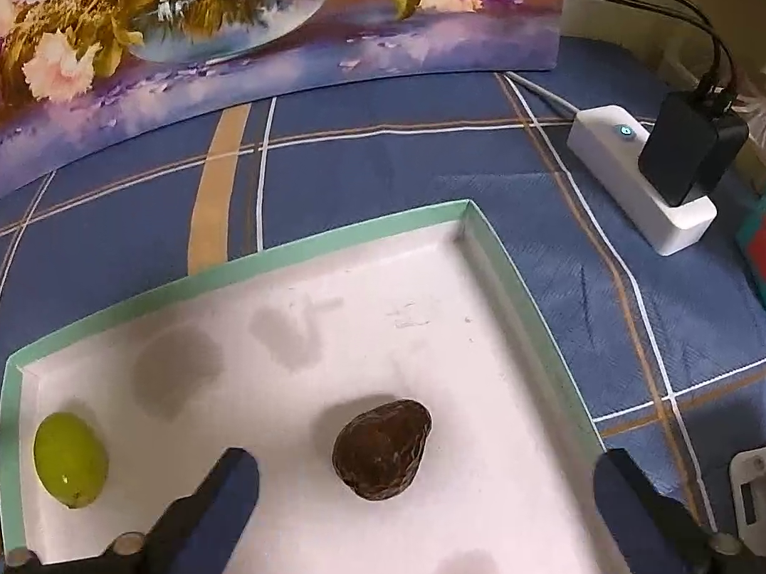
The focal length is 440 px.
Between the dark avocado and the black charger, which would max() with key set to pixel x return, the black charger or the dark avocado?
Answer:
the black charger
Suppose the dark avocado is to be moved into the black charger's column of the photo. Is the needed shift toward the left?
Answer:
no
